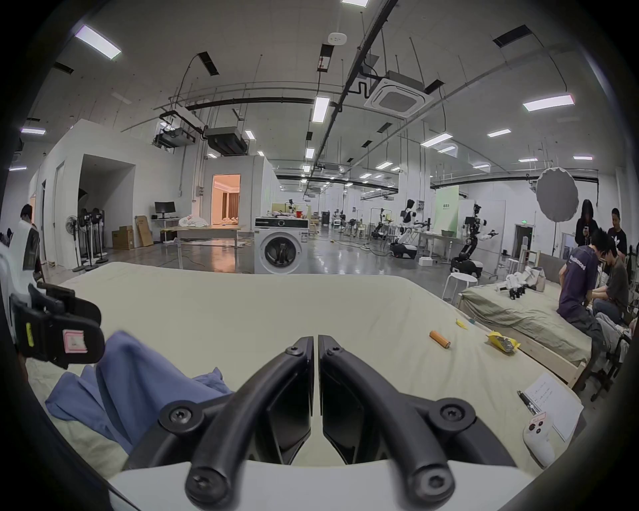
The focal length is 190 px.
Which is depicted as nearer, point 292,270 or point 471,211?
point 292,270

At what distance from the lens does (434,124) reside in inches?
218.22

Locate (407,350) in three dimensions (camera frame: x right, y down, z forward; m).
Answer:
(0.226, 0.244, 0.417)

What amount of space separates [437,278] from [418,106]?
3.347m

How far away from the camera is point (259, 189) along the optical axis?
6429mm

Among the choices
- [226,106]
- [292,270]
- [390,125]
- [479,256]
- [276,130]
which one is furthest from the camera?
[276,130]

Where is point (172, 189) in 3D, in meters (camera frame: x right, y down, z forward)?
(-5.157, -2.341, 5.029)

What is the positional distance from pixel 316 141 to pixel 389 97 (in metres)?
6.578

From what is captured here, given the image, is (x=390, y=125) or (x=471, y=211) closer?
(x=471, y=211)

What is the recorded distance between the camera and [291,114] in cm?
638.6

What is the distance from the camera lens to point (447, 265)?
4.135m

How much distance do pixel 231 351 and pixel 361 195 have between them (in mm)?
8260

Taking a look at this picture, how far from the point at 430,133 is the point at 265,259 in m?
8.448

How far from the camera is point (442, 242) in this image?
5.077 meters

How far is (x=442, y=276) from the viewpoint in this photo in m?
3.203

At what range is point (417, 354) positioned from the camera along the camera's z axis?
0.396 metres

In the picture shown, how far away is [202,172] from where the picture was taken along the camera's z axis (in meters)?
5.748

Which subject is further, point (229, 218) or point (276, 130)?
point (276, 130)

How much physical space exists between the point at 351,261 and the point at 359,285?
3.225 metres

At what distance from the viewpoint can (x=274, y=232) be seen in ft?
6.505

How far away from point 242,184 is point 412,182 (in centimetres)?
635.6

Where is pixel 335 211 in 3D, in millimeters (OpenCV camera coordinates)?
(692, -1915, 7881)

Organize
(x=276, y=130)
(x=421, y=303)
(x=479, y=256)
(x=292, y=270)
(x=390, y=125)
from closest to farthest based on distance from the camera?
(x=421, y=303), (x=292, y=270), (x=479, y=256), (x=390, y=125), (x=276, y=130)
